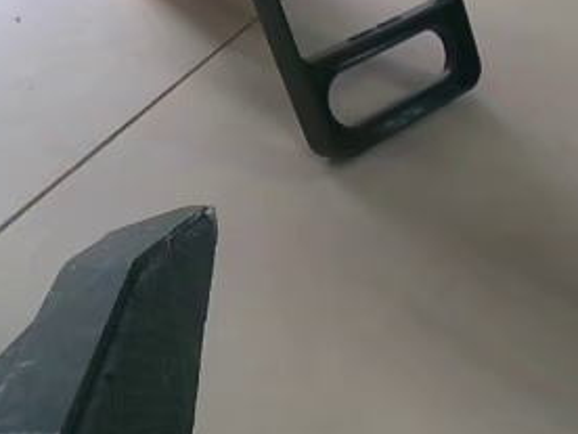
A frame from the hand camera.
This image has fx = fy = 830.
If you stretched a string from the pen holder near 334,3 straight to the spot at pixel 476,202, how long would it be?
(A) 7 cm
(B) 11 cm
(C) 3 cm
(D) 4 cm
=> B
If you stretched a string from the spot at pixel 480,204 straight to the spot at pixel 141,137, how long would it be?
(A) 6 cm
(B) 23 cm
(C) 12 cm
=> C
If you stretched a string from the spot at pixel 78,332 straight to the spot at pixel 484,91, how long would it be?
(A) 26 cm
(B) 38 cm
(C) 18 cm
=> A
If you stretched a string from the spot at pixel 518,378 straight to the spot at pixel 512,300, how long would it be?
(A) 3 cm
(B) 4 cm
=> A
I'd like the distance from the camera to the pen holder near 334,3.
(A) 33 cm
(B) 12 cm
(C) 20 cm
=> A
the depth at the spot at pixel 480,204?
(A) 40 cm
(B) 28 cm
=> B
